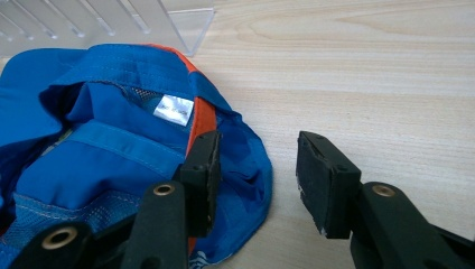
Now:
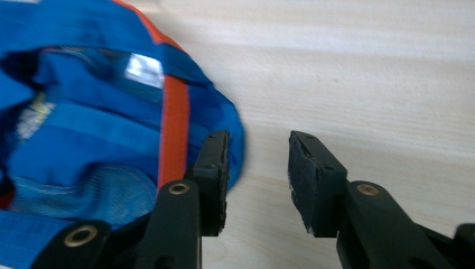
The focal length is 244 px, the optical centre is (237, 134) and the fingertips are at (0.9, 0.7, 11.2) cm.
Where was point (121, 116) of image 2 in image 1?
[147, 137]
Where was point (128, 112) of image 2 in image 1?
[154, 136]
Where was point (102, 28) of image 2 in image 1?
[140, 70]
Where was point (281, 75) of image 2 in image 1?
[310, 114]
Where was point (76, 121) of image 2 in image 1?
[100, 137]
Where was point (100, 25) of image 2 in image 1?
[139, 67]
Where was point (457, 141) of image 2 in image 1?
out of view
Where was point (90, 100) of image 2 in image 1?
[118, 123]
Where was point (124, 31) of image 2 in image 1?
[161, 73]
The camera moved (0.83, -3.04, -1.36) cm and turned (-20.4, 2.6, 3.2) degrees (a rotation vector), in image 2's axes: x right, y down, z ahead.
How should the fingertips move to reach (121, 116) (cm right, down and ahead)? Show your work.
Match in image 1: (147, 137)
Lens distortion: small
With the camera's turn undone = (147, 137) rotated by (20.4, -2.6, -3.2) degrees = (126, 52)
Shift in y = 52 - 116 = -64 px
Pixels from centre = 52 - 134 = -82 px
Depth = (focal length * move down - pixels from centre * move ahead) / shift = (244 * (-3.04) - (-82) * (-1.36)) / (-64) = (-741.76 - 111.52) / (-64) = -853.28 / (-64) = 13.3 cm
Right of the camera = (x - centre x) * depth / focal length = (121 - 237) * 13.3 / 244 = -6.3 cm
Down from the camera = (y - centre y) * depth / focal length = (116 - 134) * 13.3 / 244 = -1.0 cm
From the fingertips = (right, down, depth) - fingertips = (-6.3, -1.0, 13.3) - (0.9, 0.7, 11.2) = (-7.2, -1.7, 2.1) cm
Is that point where the fingertips would close? no
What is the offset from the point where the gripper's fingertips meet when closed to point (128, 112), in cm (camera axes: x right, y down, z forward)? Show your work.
Match in image 1: (154, 136)
Lens distortion: small
With the camera's turn undone = (154, 136) rotated by (20.4, -2.6, -3.2) degrees = (134, 50)
Shift in y = 50 - 112 = -62 px
Pixels from centre = 50 - 134 = -84 px
Depth = (focal length * move down - pixels from centre * move ahead) / shift = (244 * (-3.04) - (-84) * (-1.36)) / (-62) = (-741.76 - 114.24) / (-62) = -856 / (-62) = 13.8 cm
Right of the camera = (x - centre x) * depth / focal length = (128 - 237) * 13.8 / 244 = -6.2 cm
Down from the camera = (y - centre y) * depth / focal length = (112 - 134) * 13.8 / 244 = -1.2 cm
From the fingertips = (right, down, depth) - fingertips = (-6.2, -1.2, 13.8) - (0.9, 0.7, 11.2) = (-7.1, -1.9, 2.6) cm
Is that point where the fingertips would close? no
